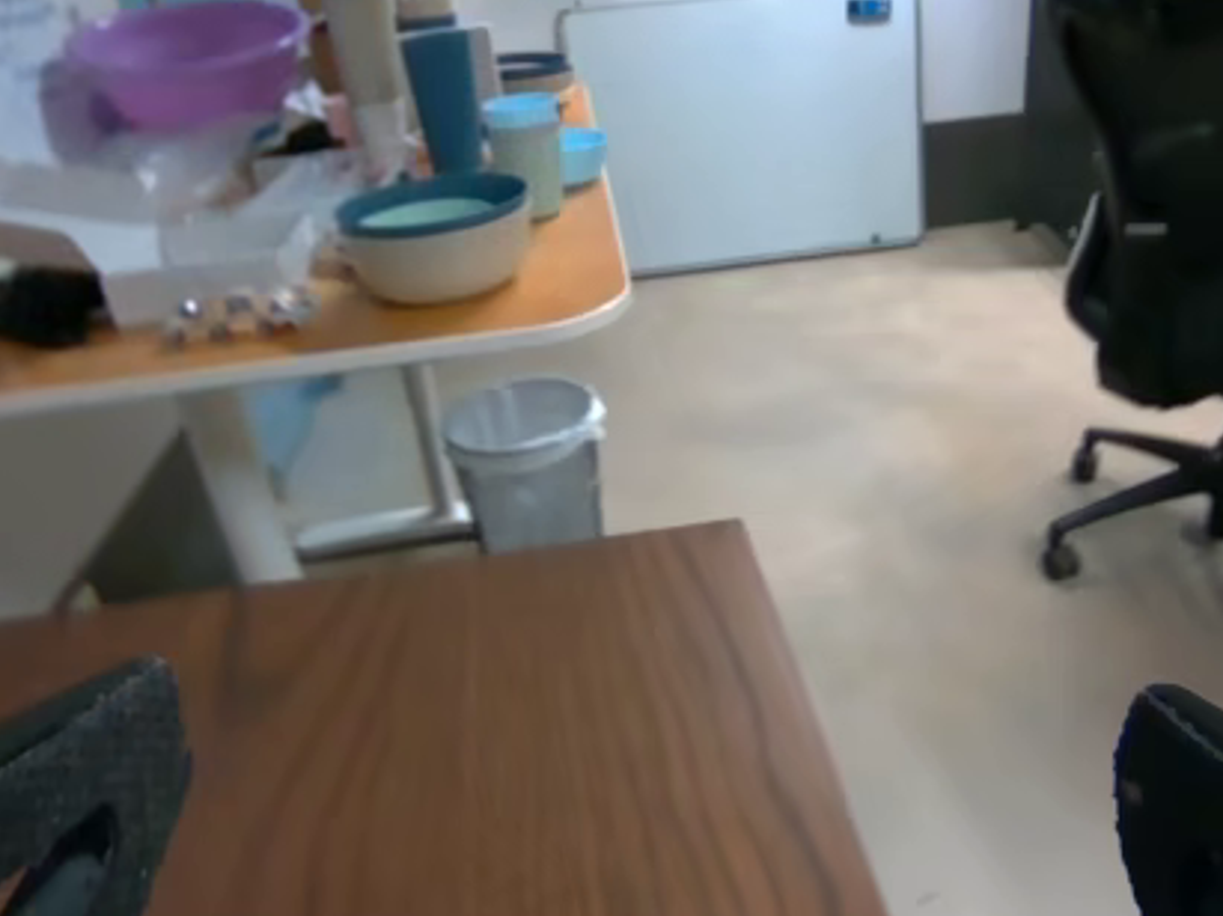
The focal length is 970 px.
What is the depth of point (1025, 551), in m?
1.615
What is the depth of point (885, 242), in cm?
315.1
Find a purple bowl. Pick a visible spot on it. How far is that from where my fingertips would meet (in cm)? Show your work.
Where the fingertips would meet: pixel (643, 752), depth ≈ 9.5 cm
Purple bowl: pixel (188, 60), depth ≈ 125.3 cm
Ahead = object depth - fingertip depth = 125.3 - 9.5 = 115.8 cm
Right of the fingertips ≈ -59.7 cm
Down from the fingertips ≈ -47.5 cm
Distance = √(ahead² + right² + down²) = √(115.8² + (-59.7)² + (-47.5)²) = 138.7 cm
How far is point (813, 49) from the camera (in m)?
2.885
